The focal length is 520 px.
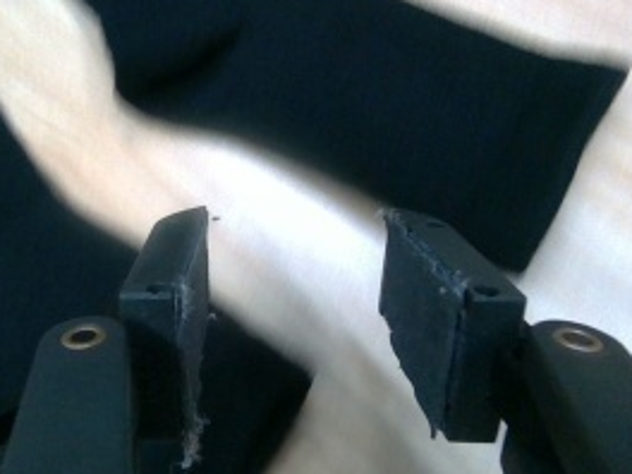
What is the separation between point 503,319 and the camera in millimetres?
74

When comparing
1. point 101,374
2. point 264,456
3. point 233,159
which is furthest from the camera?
point 233,159

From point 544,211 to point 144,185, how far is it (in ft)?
0.368

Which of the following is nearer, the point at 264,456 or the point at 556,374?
the point at 556,374

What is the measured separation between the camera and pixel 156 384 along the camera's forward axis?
0.072 meters

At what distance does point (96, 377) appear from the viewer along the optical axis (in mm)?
58

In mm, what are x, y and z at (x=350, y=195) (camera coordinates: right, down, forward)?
(9, -12, 151)

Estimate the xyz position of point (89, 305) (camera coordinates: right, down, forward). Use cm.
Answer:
(-5.6, 1.7, 12.2)

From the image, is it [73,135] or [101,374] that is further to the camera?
[73,135]

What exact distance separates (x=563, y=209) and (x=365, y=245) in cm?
5.4

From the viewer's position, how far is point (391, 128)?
159mm

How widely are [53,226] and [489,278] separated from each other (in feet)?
0.397

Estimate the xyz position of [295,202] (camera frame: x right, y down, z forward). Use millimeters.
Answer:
(-6, -10, 150)

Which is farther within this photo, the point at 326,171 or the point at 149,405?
the point at 326,171

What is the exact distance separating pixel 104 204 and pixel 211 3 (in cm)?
8.4

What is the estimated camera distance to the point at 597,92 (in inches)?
6.39

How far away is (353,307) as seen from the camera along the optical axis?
0.138m

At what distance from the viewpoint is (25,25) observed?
17.9cm

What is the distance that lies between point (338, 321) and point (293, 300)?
1.3 centimetres

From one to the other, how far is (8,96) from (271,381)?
0.442ft

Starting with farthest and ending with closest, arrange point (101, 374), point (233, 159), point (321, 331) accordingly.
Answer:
point (233, 159), point (321, 331), point (101, 374)

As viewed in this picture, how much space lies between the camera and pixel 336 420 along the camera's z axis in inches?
4.99

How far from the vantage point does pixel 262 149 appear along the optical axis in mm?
157
